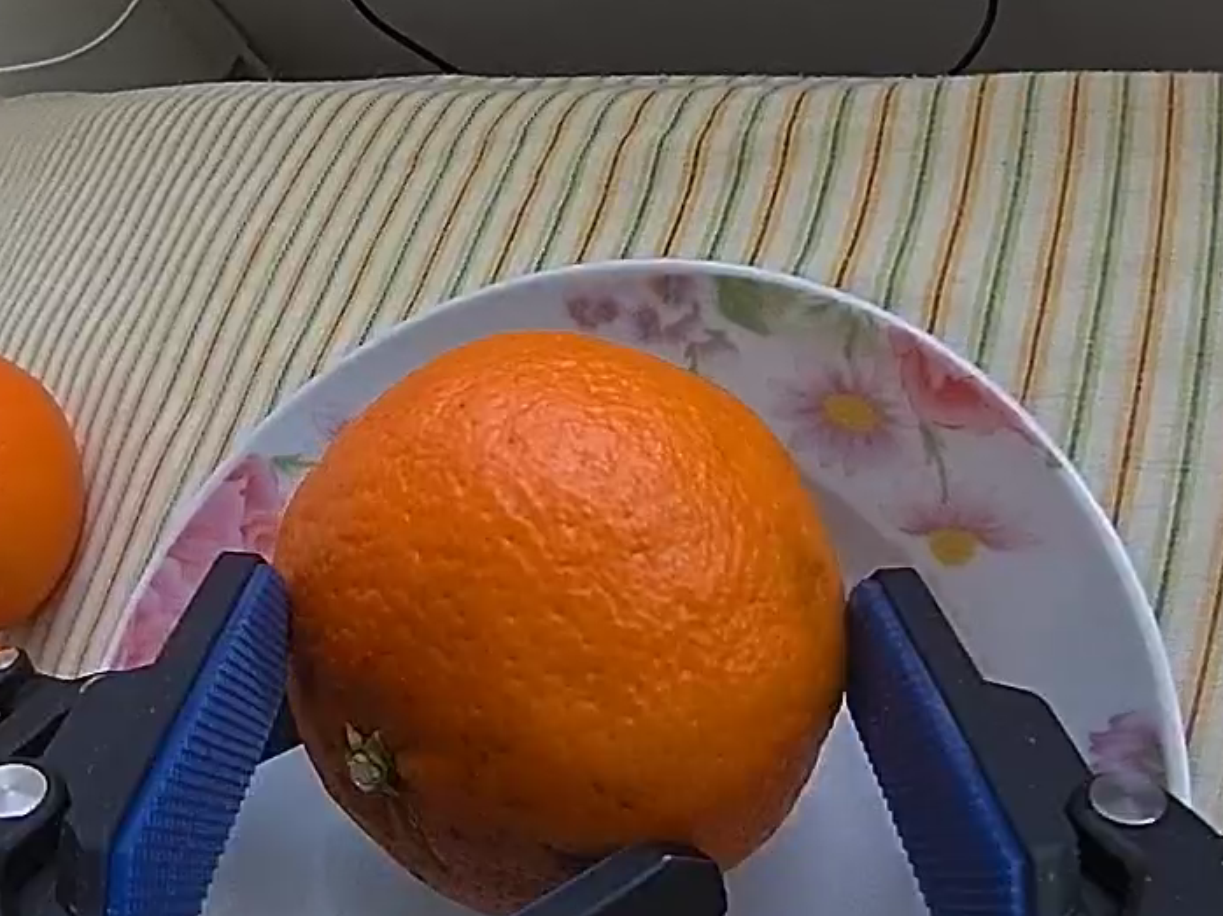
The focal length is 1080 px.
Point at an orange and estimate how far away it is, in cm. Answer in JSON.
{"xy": [563, 578], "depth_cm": 9.8}
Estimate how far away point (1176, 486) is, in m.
0.144
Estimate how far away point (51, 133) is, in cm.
37.9
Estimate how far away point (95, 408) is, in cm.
27.5
